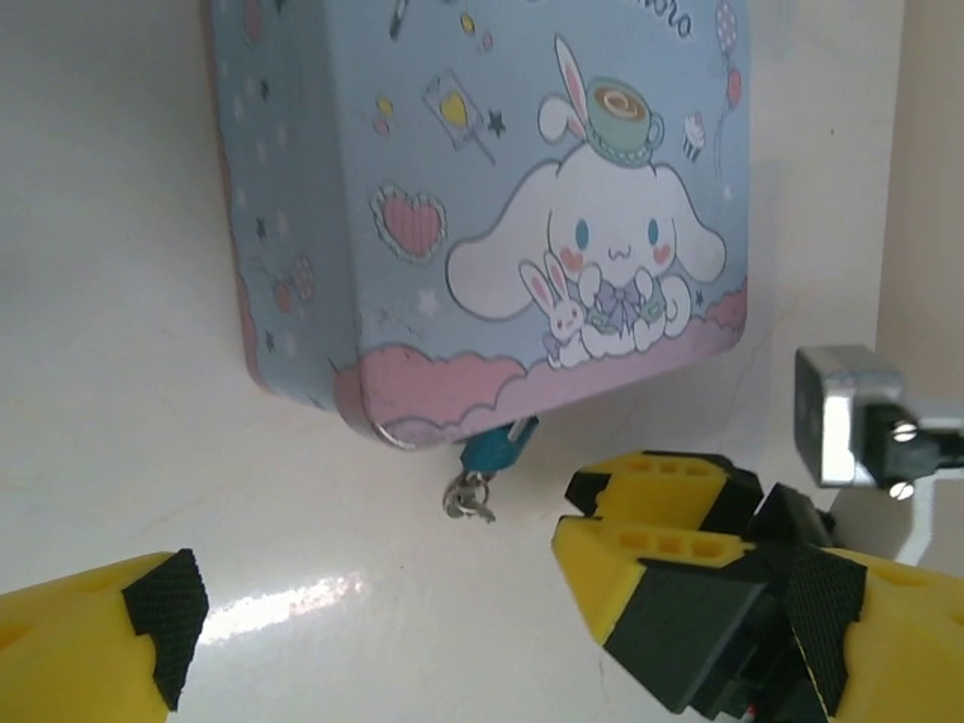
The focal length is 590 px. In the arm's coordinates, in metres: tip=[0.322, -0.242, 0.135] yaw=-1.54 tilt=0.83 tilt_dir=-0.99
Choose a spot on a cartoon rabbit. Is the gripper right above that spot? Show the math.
Cartoon rabbit: at (567, 317)
Spot straight below the gripper: (236, 456)
Gap right in the image ≈ 0.065 m
Gap up in the image ≈ 0.041 m
Image right, in the arm's axes = (cos(yaw), sin(yaw)) = (cos(-1.54), sin(-1.54)) = (0.031, -1.000)
Image up, in the arm's axes = (-sin(yaw), cos(yaw)) = (1.000, 0.031)
Move = gap right × image right + gap up × image up = 0.065 × (0.031, -1.000) + 0.041 × (1.000, 0.031) = (0.043, -0.064) m
New position = tip + move = (0.322, -0.242) + (0.043, -0.064) = (0.365, -0.306) m
Length of the move = √(0.043² + (-0.064)²) = 0.077 m
Lined up (within 0.02 m)? 0.077 ≥ 0.02, so no
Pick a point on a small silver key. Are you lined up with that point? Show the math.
Small silver key: at (467, 496)
Spot straight below the gripper: (236, 456)
Gap right in the image ≈ 0.092 m
Gap up in the image ≈ -0.032 m
Image right, in the arm's axes = (cos(yaw), sin(yaw)) = (cos(-1.54), sin(-1.54)) = (0.031, -1.000)
Image up, in the arm's axes = (-sin(yaw), cos(yaw)) = (1.000, 0.031)
Move = gap right × image right + gap up × image up = 0.092 × (0.031, -1.000) + (-0.032) × (1.000, 0.031) = (-0.029, -0.093) m
New position = tip + move = (0.322, -0.242) + (-0.029, -0.093) = (0.293, -0.335) m
Length of the move = √((-0.029)² + (-0.093)²) = 0.097 m
Lined up (within 0.02 m)? 0.097 ≥ 0.02, so no
